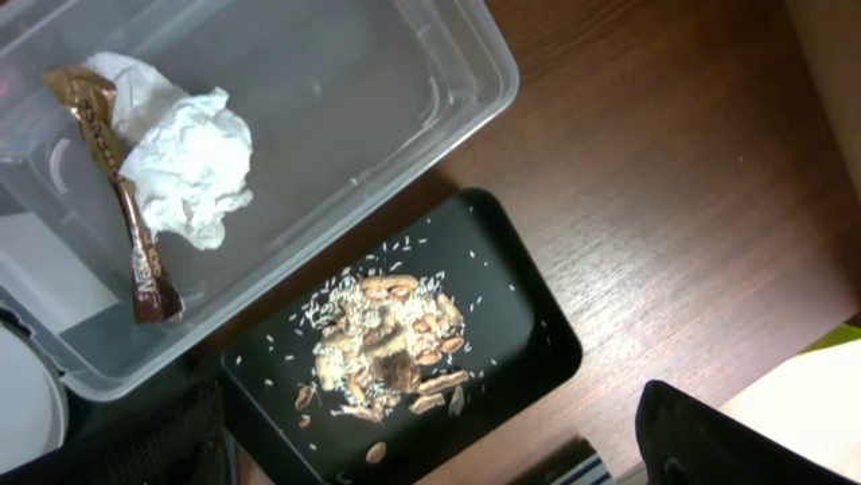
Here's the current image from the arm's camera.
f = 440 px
Operator: I need to point straight at the crumpled white napkin located at column 189, row 148. How much left/right, how much up/down in millimeters?
Robot: left: 153 millimetres / up: 9 millimetres
Operator: Work out how far the food scraps located at column 384, row 353 is from the camera's viewpoint. Answer in millimeters.
Robot: 376 millimetres
Operator: Under 200 millimetres from my fingertips to the black tray located at column 530, row 330? Write 1 for yes and 0 for no.
Robot: 0
Operator: Compared with the jaws, is the gold-brown wrapper located at column 135, row 231 on the left or the right?
Robot: left
Operator: Estimate how far the food scraps located at column 384, row 353 sits to the left or right of the gripper tips. Answer in millimeters.
Robot: left: 38 millimetres
Operator: depth from camera for the crumpled white napkin located at column 189, row 148
Answer in millimeters.
Robot: 278 millimetres
